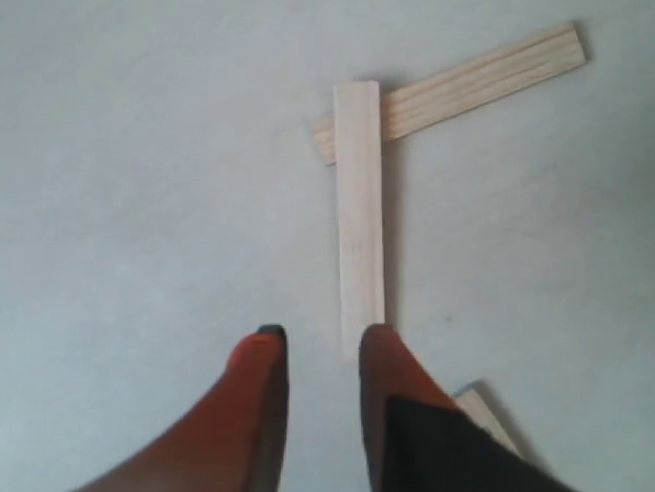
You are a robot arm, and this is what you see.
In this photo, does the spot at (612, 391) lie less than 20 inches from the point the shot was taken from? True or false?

True.

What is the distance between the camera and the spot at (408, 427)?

3.1 inches.

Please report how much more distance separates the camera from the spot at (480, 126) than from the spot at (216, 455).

5.6 inches.

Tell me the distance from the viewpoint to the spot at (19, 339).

8.8 inches.

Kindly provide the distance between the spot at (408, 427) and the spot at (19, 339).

7.9 inches.

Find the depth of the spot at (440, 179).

8.4 inches.

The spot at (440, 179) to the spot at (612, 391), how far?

4.1 inches.

